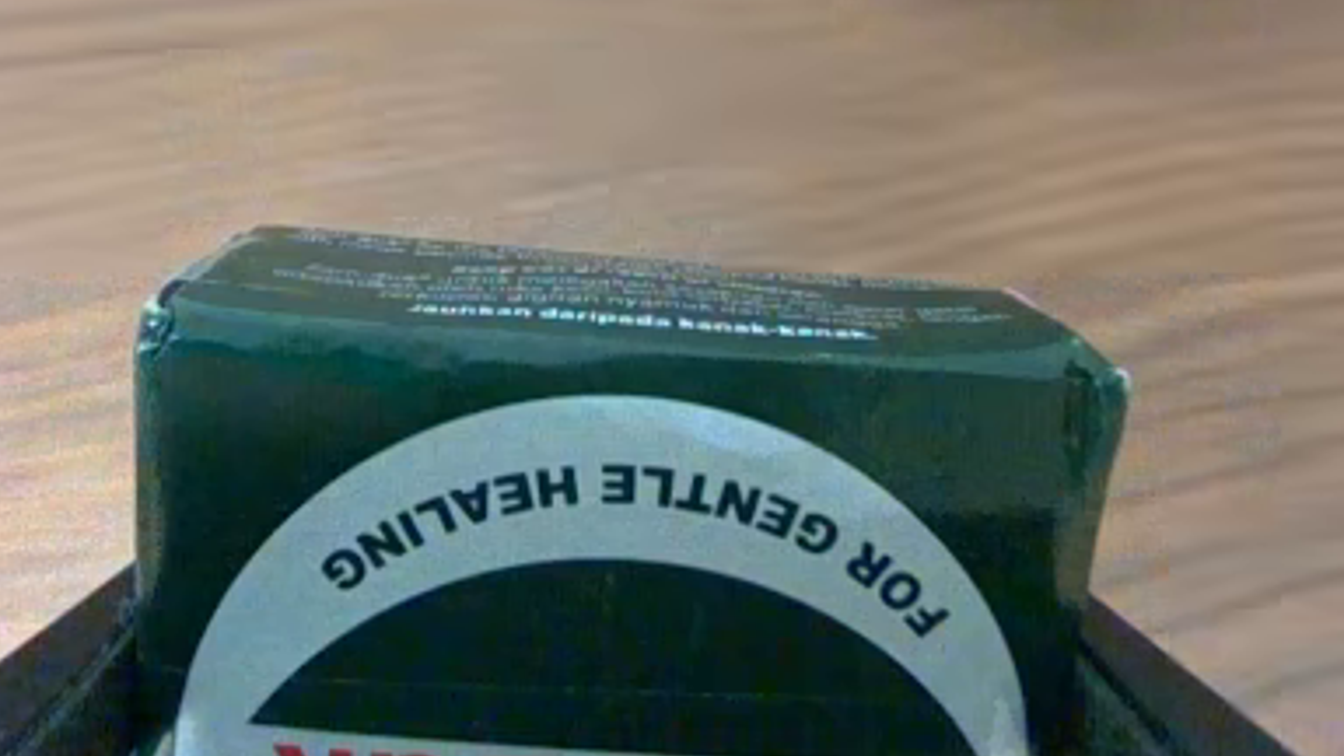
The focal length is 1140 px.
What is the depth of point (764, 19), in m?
0.227
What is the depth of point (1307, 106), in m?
0.204
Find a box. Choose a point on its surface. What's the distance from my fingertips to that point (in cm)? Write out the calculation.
Where the fingertips would meet: pixel (596, 643), depth ≈ 9.5 cm
Box: pixel (621, 530), depth ≈ 6.9 cm
Ahead = object depth - fingertip depth = 6.9 - 9.5 = -2.6 cm
Right of the fingertips ≈ 0.2 cm
Down from the fingertips ≈ -1.6 cm
Distance = sqrt(ahead^2 + right^2 + down^2) = sqrt((-2.6)^2 + 0.2^2 + (-1.6)^2) = 3.1 cm
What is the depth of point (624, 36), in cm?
23.4
